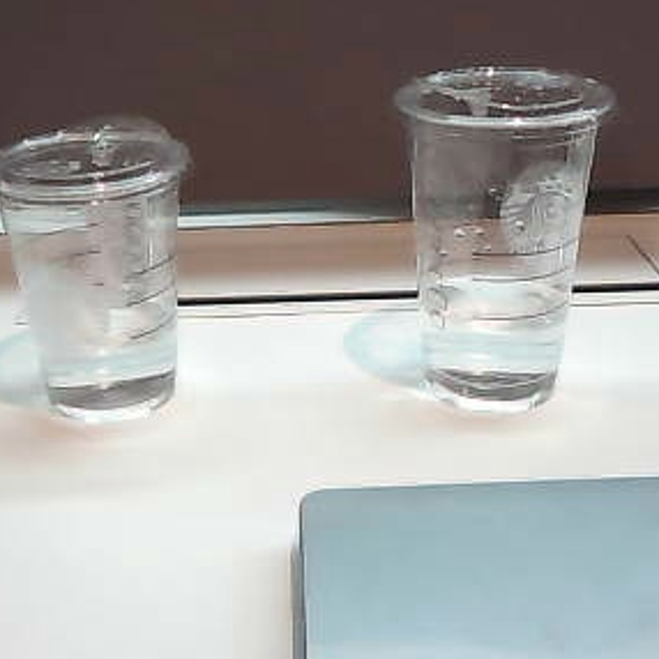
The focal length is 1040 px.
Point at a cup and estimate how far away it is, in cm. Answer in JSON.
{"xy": [503, 139], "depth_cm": 43.5}
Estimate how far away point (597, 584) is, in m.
0.35
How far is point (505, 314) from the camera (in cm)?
47.3
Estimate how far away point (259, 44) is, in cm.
69.3
